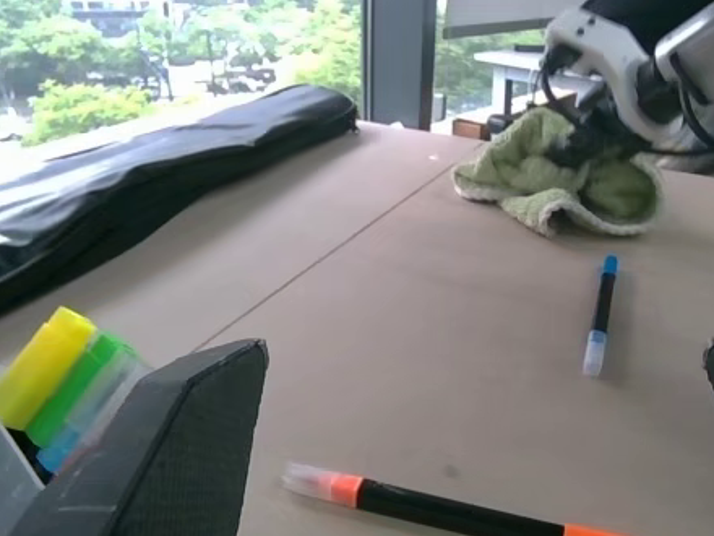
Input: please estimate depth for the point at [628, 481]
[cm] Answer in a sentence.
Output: In this image, the depth of the point at [628, 481] is roughly 23.7 centimeters.
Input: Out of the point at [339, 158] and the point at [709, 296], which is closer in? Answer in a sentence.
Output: Depth-wise, of the point at [339, 158] and the point at [709, 296], the nearer is the point at [709, 296].
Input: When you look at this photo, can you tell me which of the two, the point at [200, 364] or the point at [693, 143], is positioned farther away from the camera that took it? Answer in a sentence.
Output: Of the point at [200, 364] and the point at [693, 143], the one with the larger depth is the point at [693, 143].
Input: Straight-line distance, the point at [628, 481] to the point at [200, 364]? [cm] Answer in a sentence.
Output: The real-world distance between the point at [628, 481] and the point at [200, 364] is approximately 21.2 centimeters.
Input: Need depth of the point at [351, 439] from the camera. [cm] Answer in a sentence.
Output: The z-distance from the camera to the point at [351, 439] is 26.5 centimeters.
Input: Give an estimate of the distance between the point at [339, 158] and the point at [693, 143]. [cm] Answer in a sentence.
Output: The point at [339, 158] and the point at [693, 143] sit about 33.6 centimeters from each other.
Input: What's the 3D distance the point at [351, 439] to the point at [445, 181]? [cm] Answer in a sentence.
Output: The point at [351, 439] and the point at [445, 181] are 36.8 centimeters apart.
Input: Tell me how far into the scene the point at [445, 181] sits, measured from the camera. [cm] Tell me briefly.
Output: The depth at the point at [445, 181] is 58.9 centimeters.
